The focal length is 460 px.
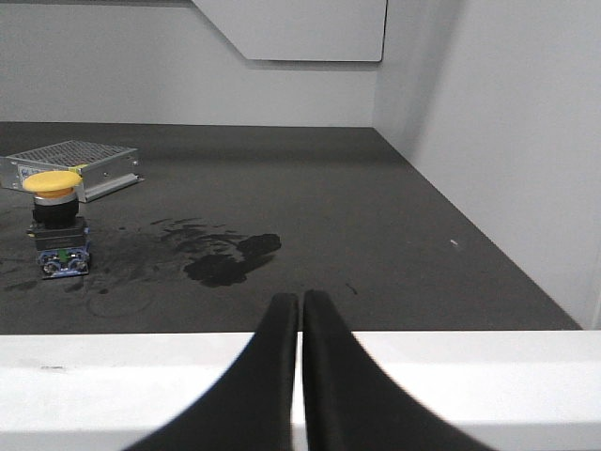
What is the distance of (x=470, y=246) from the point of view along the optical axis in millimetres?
427

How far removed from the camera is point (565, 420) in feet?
0.666

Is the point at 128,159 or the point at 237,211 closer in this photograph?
the point at 237,211

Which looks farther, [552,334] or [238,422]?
[552,334]

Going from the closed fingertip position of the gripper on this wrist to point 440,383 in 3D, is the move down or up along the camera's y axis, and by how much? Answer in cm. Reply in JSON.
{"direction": "down", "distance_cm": 5.2}

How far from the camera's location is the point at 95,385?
223 millimetres

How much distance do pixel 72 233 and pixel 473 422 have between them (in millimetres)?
295

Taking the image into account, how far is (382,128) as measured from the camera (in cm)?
87.9

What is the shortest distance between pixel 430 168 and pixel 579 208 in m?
0.298

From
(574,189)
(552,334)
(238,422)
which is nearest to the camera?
(238,422)

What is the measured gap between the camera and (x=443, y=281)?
0.366 meters

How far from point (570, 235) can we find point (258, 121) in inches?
28.28

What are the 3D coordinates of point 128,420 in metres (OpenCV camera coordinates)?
(-0.078, 0.095, 0.213)

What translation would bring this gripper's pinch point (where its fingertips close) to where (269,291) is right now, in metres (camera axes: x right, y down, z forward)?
(-0.023, 0.031, 0.225)

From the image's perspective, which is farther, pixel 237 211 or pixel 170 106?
pixel 170 106

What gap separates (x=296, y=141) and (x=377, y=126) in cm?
20.2

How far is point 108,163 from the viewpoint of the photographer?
1.771 ft

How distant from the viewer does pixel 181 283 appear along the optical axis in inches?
13.94

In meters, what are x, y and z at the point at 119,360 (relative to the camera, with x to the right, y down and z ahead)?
(-0.091, 0.076, 0.238)

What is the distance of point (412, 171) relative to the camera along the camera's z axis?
65.6 centimetres

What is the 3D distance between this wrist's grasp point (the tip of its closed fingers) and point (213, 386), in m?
0.046

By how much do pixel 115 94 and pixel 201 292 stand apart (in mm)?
719

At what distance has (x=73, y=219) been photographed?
0.354 metres

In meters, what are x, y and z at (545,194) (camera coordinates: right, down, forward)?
(0.189, -0.012, 0.362)

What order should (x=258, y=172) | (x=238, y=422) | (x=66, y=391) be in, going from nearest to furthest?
(x=238, y=422)
(x=66, y=391)
(x=258, y=172)

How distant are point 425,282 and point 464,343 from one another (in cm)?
11.4

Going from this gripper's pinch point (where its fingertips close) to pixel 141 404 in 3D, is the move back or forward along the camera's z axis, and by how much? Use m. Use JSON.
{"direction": "forward", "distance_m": 0.097}
